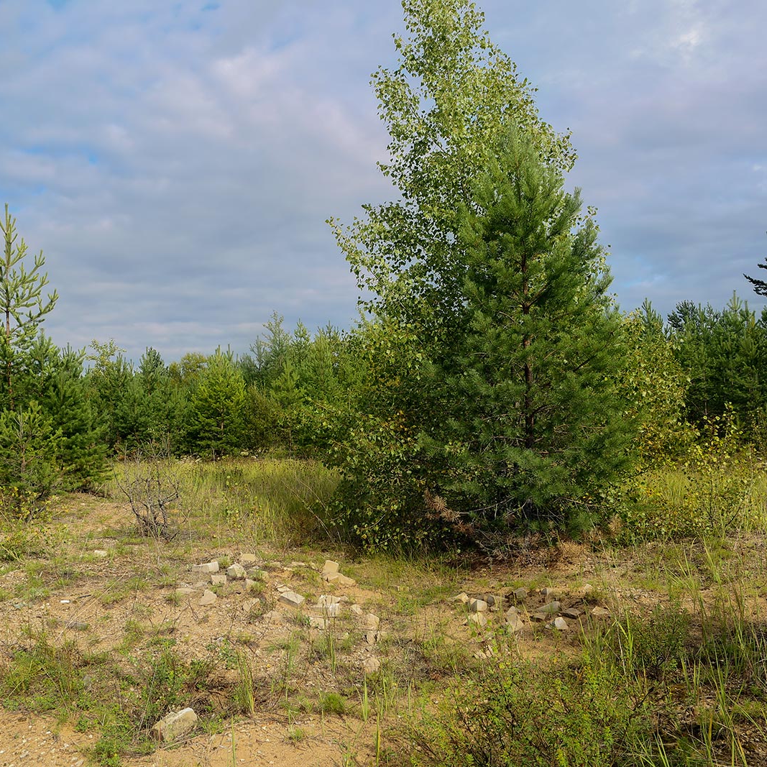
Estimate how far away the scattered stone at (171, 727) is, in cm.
444.9
